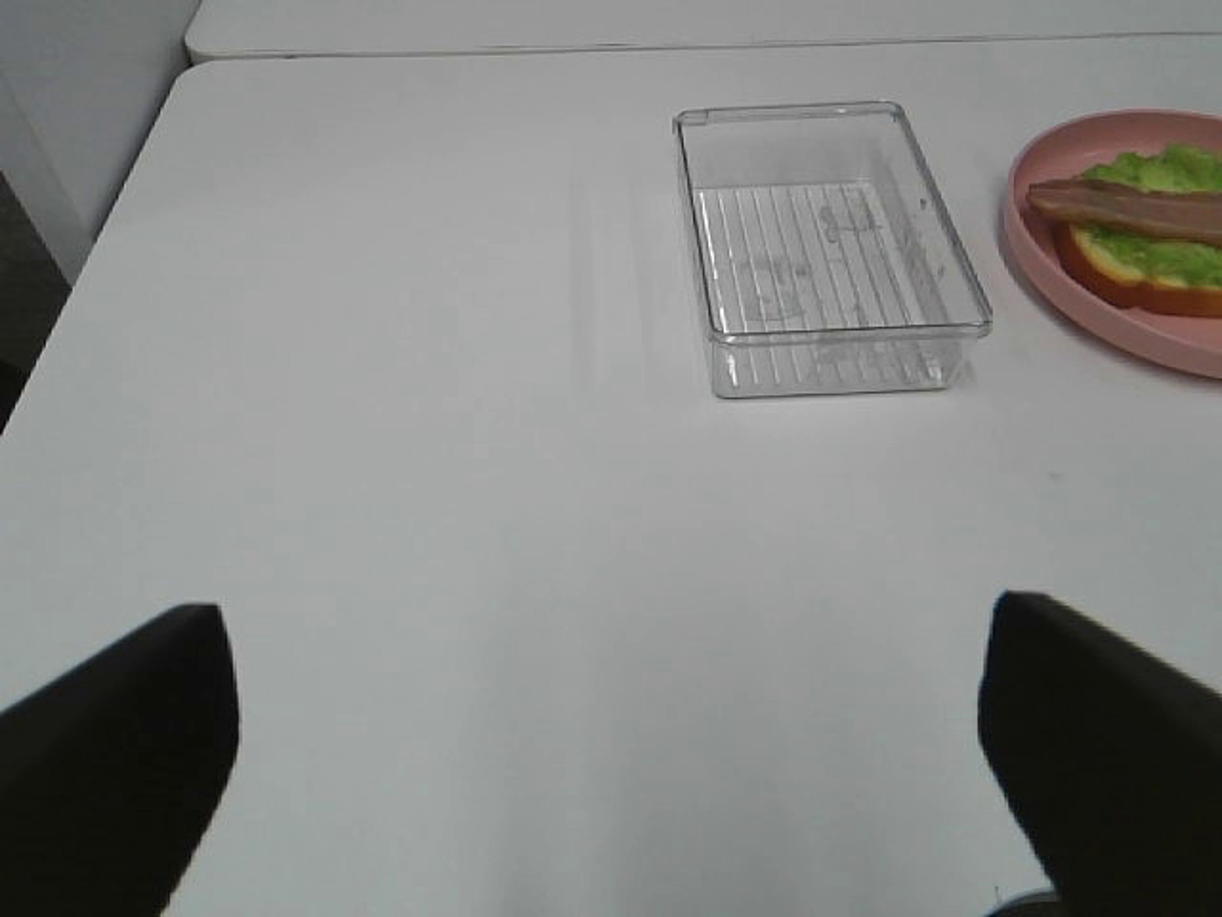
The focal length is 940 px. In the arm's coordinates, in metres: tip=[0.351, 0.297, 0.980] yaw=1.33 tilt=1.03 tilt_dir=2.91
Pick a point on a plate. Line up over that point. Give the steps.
Plate: pixel (1177, 342)
Spot straight below the gripper: below the image
Gap right in the image ≈ 0.279 m
Gap up in the image ≈ 0.263 m
Image right, in the arm's axes = (cos(yaw), sin(yaw)) = (cos(1.33), sin(1.33)) = (0.238, 0.971)
Image up, in the arm's axes = (-sin(yaw), cos(yaw)) = (-0.971, 0.238)
Move = gap right · image right + gap up · image up = 0.279 · (0.238, 0.971) + 0.263 · (-0.971, 0.238) = (-0.189, 0.334) m
Goal = tip + move = (0.351, 0.297) + (-0.189, 0.334) = (0.162, 0.631) m
Length of the move = √((-0.189)² + 0.334²) = 0.384 m
Lined up before moving (within 0.02 m)? 0.384 ≥ 0.02, so no
